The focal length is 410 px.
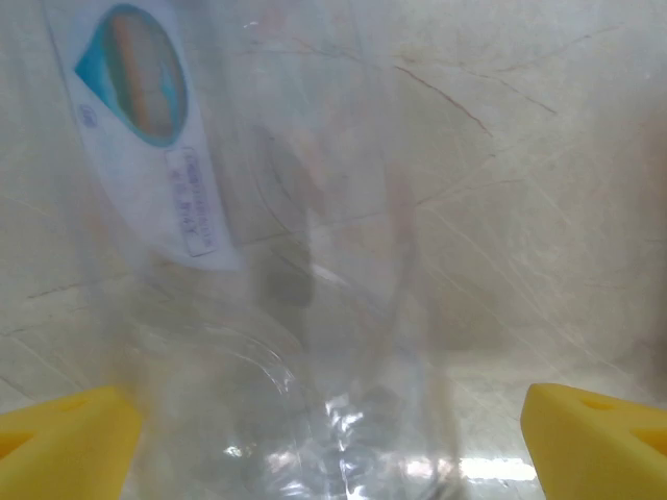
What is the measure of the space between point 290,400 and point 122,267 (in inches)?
2.09

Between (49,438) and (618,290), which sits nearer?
(49,438)

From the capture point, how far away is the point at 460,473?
112 millimetres

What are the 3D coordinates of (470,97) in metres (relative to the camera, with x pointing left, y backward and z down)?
(-0.034, -0.098, -0.037)

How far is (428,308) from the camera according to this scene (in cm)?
10.4

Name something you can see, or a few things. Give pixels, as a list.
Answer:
- clear bottle (292, 313)

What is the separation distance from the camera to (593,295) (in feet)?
0.352

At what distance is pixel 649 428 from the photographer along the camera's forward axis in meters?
0.069

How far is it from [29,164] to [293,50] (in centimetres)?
6.6

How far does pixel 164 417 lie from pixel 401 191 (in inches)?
3.24

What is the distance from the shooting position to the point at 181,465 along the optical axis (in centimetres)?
10.5

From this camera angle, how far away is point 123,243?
0.317 ft

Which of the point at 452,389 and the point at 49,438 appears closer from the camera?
the point at 49,438

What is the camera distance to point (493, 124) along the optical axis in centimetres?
9.9

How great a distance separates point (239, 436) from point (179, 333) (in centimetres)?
3.1

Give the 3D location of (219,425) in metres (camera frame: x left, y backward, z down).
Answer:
(0.028, -0.105, 0.045)

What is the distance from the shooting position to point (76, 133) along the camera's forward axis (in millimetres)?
92
